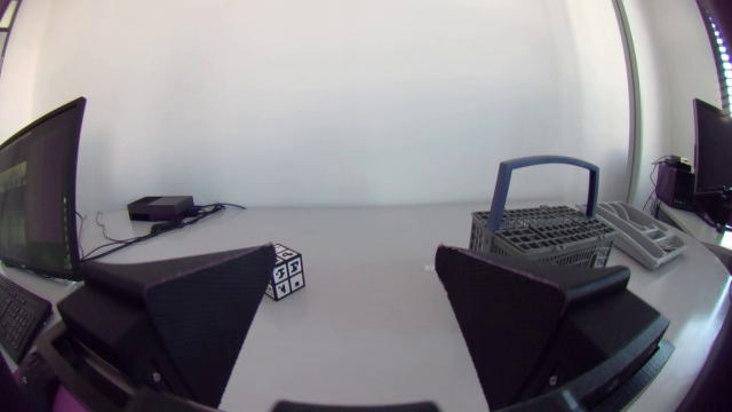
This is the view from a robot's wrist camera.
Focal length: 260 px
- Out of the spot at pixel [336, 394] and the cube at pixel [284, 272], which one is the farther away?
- the cube at pixel [284, 272]
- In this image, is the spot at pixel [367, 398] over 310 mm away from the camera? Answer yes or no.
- no
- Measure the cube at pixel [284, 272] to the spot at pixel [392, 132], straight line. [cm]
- 55.1 cm
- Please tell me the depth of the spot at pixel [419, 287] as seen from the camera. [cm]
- 38.0 cm
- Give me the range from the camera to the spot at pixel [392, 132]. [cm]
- 76.8 cm
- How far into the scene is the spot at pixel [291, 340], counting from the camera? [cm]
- 27.0 cm
